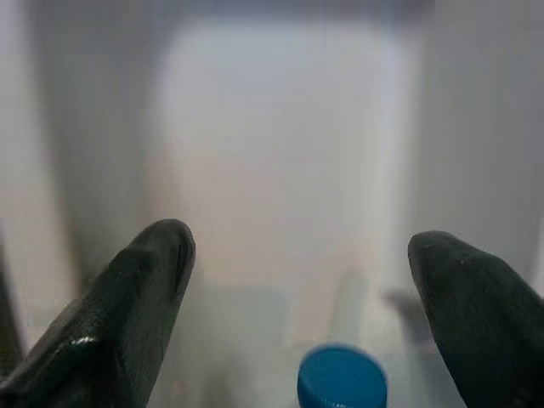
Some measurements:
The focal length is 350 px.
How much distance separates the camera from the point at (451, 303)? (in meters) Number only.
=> 0.078
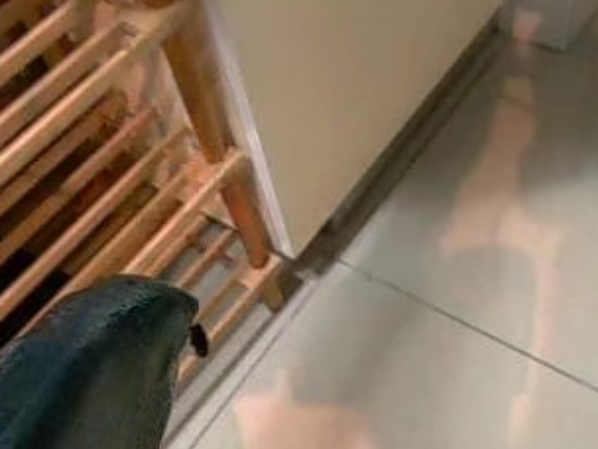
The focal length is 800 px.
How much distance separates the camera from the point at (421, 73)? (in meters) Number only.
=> 0.919
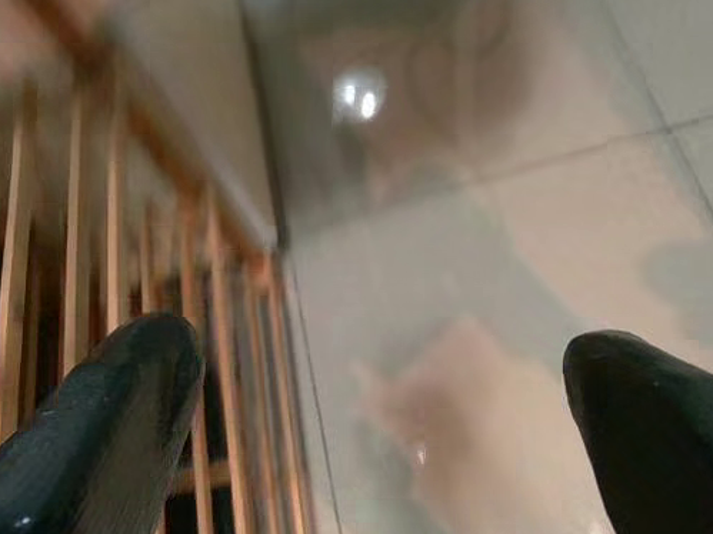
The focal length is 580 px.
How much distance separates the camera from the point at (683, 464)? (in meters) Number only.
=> 0.070
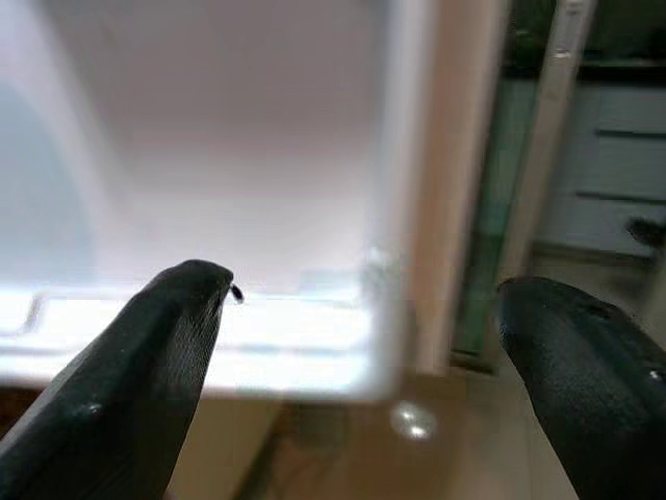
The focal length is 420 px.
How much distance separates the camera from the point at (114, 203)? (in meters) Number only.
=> 0.228
